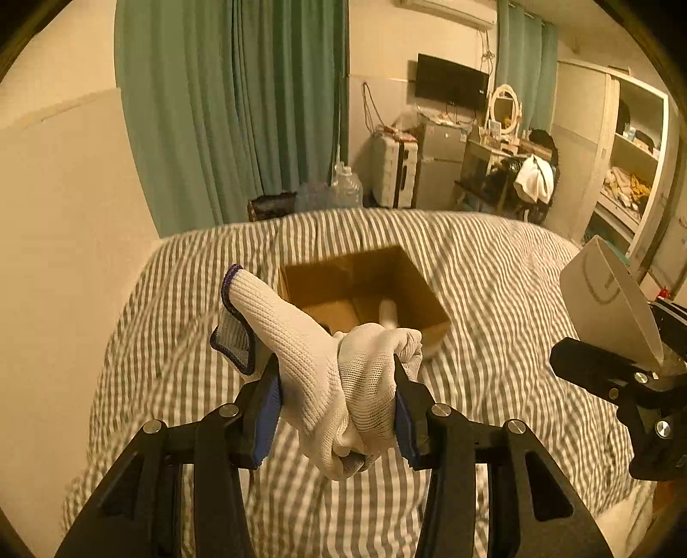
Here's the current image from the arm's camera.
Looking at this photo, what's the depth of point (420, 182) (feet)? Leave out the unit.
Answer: 6.4
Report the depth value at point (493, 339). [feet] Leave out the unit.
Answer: 1.3
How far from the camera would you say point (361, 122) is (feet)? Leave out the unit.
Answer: 6.3
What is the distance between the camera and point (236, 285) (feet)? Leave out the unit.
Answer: 0.4
